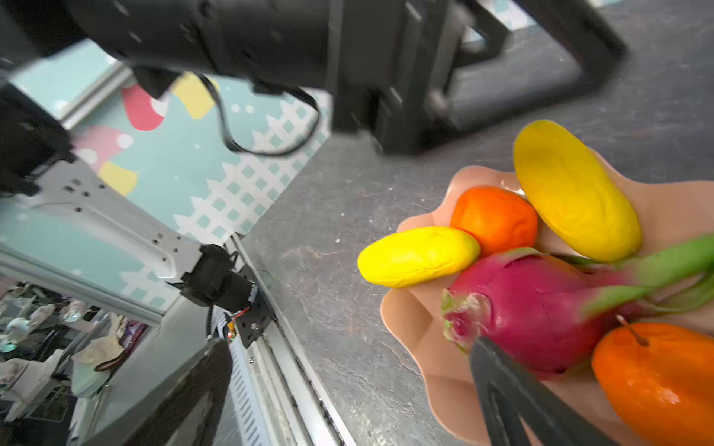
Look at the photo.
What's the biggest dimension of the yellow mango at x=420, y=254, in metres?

~0.117 m

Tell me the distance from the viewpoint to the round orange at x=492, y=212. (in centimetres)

~23.0 cm

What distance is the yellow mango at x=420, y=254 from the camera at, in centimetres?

~22.5 cm

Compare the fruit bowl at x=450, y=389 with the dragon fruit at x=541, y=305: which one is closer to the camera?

the dragon fruit

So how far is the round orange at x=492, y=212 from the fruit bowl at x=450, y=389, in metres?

~0.145 m

